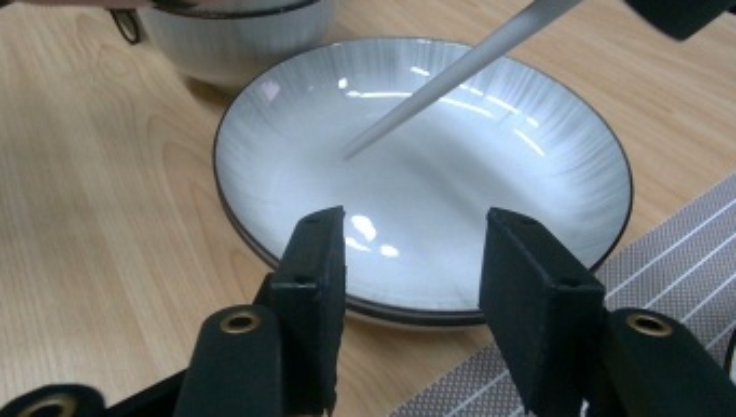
Which of these is closer to the viewer: the white dark-rimmed plate at 473,163 or pixel 396,351?
Looks like pixel 396,351.
Between pixel 288,44 and pixel 439,31, how much farther out is the latter? Round it.
Approximately 12 centimeters.
Could you estimate how far pixel 9,351 is from the camera? Round it.
Its depth is about 17 centimeters.
Quick one: depth of pixel 249,355? Round it.
6 centimeters from the camera.
Compute the norm of the vector from the white dark-rimmed plate at 473,163 to pixel 396,351. Round it.
Approximately 11 centimeters.
Between pixel 44,206 and pixel 456,383, which is at greater depth?
That's pixel 44,206.
